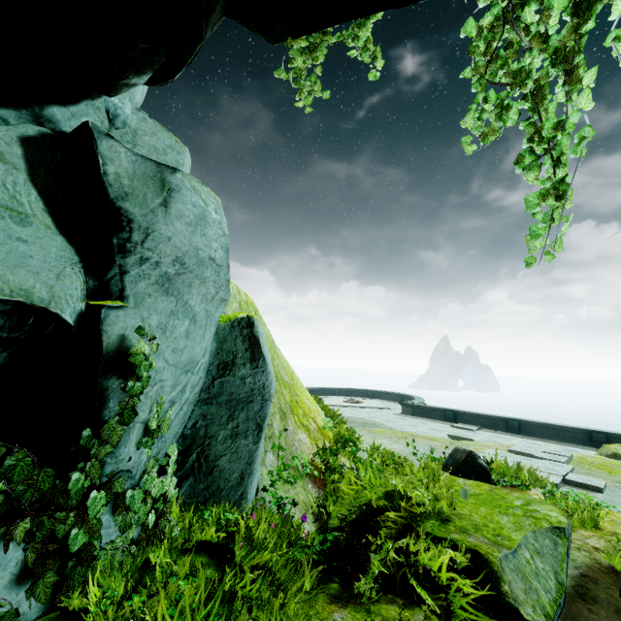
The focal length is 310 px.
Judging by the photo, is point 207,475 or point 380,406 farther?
point 380,406

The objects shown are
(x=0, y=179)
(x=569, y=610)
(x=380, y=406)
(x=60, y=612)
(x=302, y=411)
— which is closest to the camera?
(x=60, y=612)

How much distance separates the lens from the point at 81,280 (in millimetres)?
2877

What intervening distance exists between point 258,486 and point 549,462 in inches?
405

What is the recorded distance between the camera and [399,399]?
30.9m

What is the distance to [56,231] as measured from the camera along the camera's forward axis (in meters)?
2.85

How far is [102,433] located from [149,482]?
781 mm

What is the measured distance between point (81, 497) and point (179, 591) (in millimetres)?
1100

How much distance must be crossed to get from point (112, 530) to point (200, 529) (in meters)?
0.98

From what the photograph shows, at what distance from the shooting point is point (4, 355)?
2.47 metres

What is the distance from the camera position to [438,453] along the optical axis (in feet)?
36.1

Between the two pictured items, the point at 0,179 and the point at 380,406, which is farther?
the point at 380,406

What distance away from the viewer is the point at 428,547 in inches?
133

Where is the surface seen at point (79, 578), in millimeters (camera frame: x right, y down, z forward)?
(-1871, 2169, 2510)

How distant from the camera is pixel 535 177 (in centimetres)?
276

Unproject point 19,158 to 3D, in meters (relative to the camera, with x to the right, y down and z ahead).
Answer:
(-2.65, -1.38, 2.83)

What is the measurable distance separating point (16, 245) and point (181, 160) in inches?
116

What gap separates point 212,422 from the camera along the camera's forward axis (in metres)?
4.14

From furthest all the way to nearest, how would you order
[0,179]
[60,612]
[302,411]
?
[302,411], [0,179], [60,612]

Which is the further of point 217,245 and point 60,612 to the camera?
point 217,245

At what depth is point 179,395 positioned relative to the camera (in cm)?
362

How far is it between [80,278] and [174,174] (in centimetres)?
164

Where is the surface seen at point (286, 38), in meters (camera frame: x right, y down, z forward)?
(-0.30, -3.39, 3.87)
